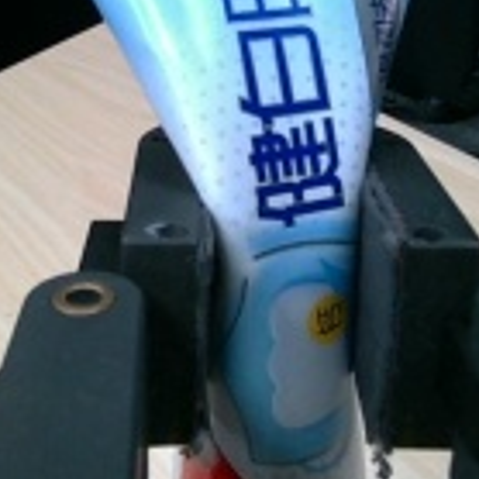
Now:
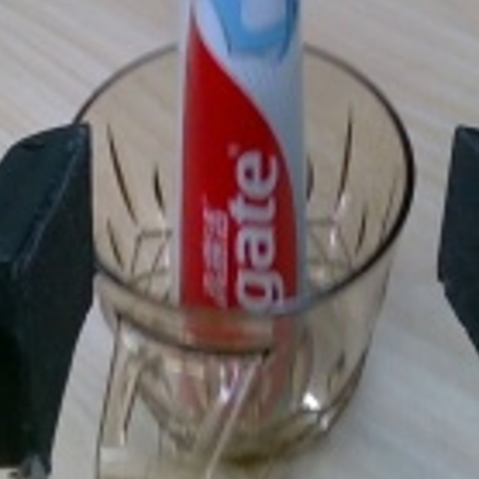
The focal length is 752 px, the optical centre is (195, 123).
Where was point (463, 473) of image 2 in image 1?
out of view
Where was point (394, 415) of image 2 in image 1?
out of view
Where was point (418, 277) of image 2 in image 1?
out of view
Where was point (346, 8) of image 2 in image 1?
out of view
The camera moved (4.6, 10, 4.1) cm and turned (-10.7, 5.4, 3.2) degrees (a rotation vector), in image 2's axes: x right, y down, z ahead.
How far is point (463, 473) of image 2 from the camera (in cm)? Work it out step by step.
Same point in image 1: out of view, so can't triangulate
Depth by eye ≈ 21.1 cm
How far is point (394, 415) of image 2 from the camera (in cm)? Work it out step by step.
Same point in image 1: out of view, so can't triangulate
Depth by eye ≈ 22.3 cm
